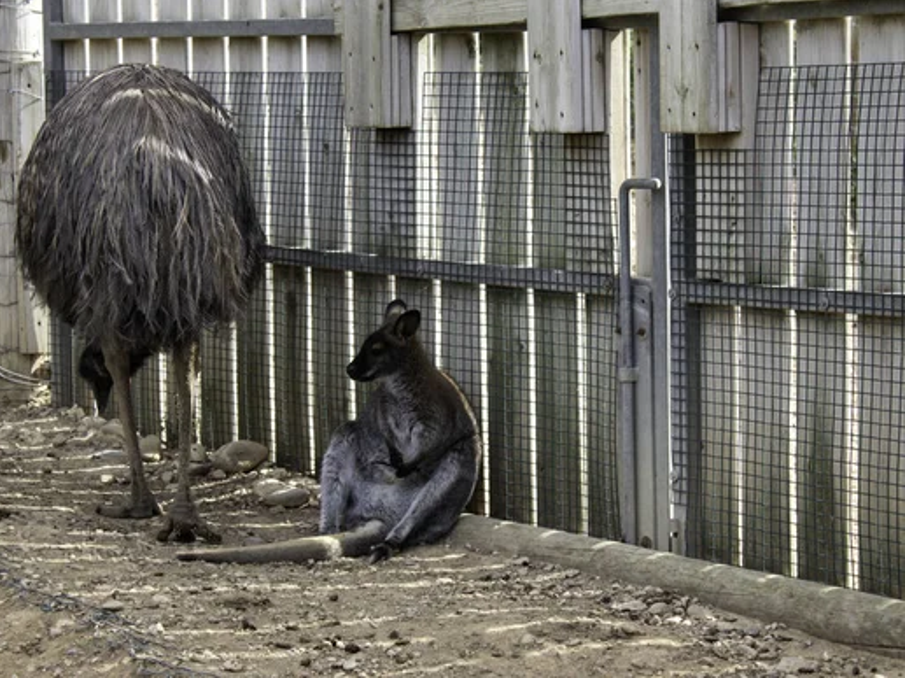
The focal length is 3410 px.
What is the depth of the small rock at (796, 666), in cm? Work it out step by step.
Endpoints: (775, 665), (818, 667)
Actual span ≈ 14.5 cm
Span in the image = √((818 − 775)² + (667 − 665)²) = 43 px
Depth = focal length × actual span ÷ span in the image = 3410 × 14.5 ÷ 43 = 1149.9 cm
